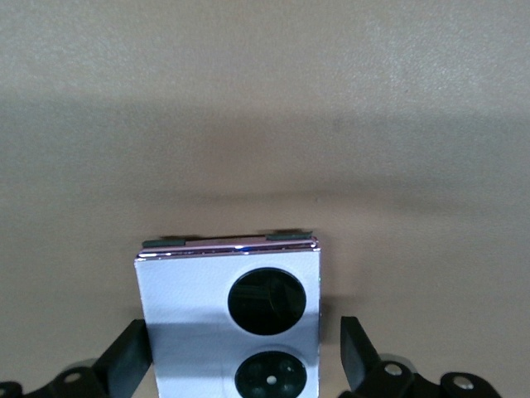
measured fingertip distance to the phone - 0.04 m
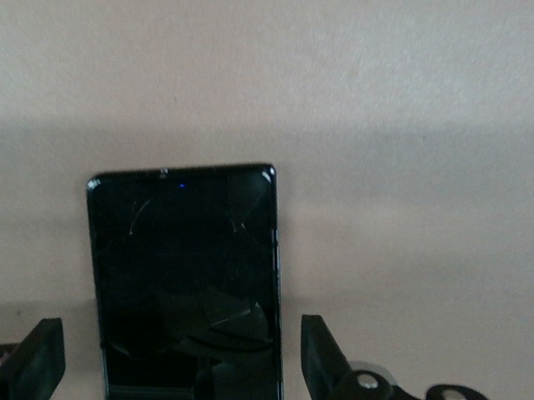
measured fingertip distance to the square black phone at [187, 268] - 0.03 m
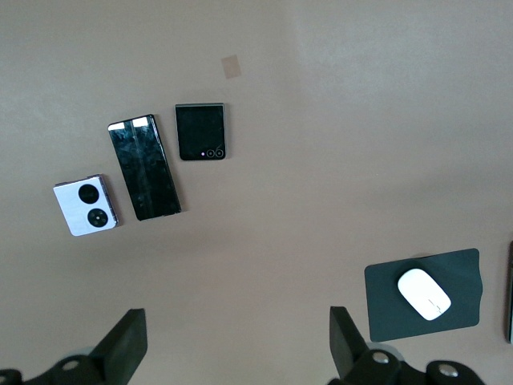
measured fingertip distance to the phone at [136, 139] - 0.38 m
